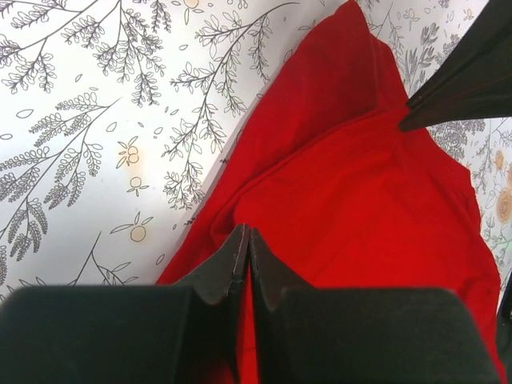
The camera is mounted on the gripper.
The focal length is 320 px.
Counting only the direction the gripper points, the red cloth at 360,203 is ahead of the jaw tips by 6 centimeters.
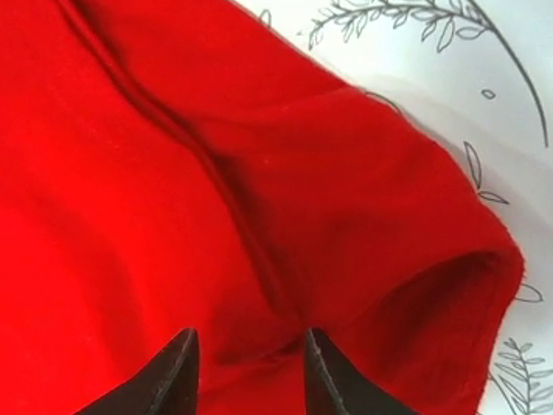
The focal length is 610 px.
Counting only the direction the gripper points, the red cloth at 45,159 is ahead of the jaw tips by 6 centimeters.
